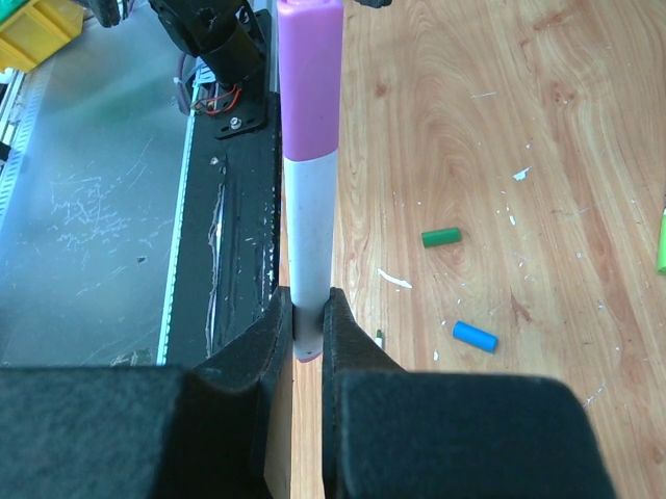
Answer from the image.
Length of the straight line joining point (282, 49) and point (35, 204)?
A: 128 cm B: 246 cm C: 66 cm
C
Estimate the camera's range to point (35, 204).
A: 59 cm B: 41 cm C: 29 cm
A
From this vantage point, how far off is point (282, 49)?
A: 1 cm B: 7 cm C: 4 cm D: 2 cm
B
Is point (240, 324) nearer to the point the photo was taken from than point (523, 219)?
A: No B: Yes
A
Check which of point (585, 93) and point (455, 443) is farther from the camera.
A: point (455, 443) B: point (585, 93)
B
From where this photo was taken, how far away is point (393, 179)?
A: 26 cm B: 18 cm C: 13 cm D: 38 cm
D
